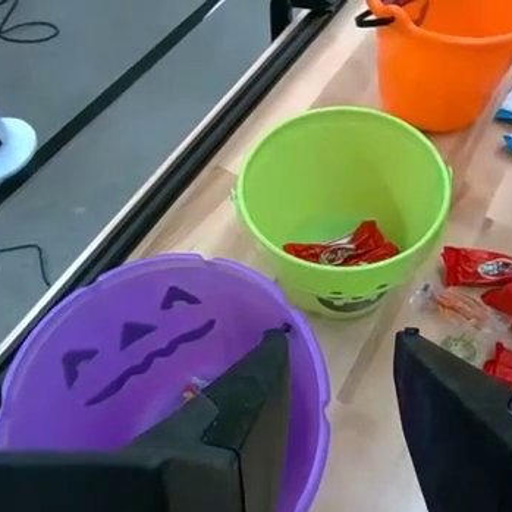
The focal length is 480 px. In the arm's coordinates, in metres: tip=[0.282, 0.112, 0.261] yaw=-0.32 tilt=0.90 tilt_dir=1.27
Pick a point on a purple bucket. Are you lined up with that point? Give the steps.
Purple bucket: at (194, 301)
Where the gripper would land, going straight down: (330, 458)
Gap right in the picture ≈ -0.087 m
Gap up in the picture ≈ 0.108 m
Picture right, in the arm's axes = (cos(yaw), sin(yaw)) = (cos(-0.32), sin(-0.32)) = (0.949, -0.315)
Picture up, in the arm's axes = (-sin(yaw), cos(yaw)) = (0.315, 0.949)
Move = gap right × picture right + gap up × picture up = -0.087 × (0.949, -0.315) + 0.108 × (0.315, 0.949) = (-0.049, 0.130) m
Goal = tip + move = (0.282, 0.112) + (-0.049, 0.130) = (0.233, 0.242) m
Length of the move = √((-0.049)² + 0.130²) = 0.139 m
Lined up (within 0.02 m)? 0.139 ≥ 0.02, so no
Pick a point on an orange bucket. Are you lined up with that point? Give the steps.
Orange bucket: at (451, 41)
Where the gripper would land, going straight down: (330, 458)
Gap right in the picture ≈ 0.106 m
Gap up in the picture ≈ 0.309 m
Picture right, in the arm's axes = (cos(yaw), sin(yaw)) = (cos(-0.32), sin(-0.32)) = (0.949, -0.315)
Picture up, in the arm's axes = (-sin(yaw), cos(yaw)) = (0.315, 0.949)
Move = gap right × picture right + gap up × picture up = 0.106 × (0.949, -0.315) + 0.309 × (0.315, 0.949) = (0.198, 0.260) m
Goal = tip + move = (0.282, 0.112) + (0.198, 0.260) = (0.480, 0.372) m
Length of the move = √(0.198² + 0.260²) = 0.327 m
Lined up (within 0.02 m)? 0.327 ≥ 0.02, so no
